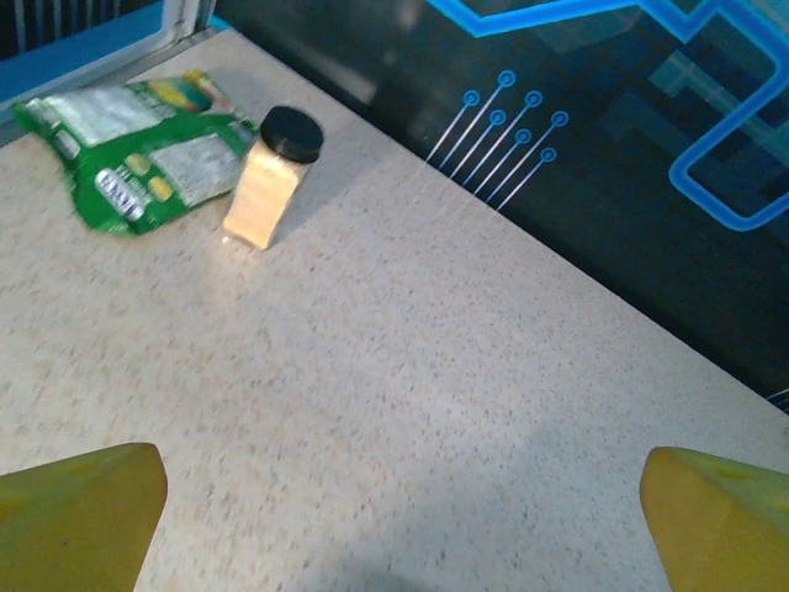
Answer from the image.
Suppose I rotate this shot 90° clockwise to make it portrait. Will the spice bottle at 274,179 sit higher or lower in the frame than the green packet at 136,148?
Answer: lower
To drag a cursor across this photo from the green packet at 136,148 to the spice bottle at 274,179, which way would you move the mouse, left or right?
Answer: right
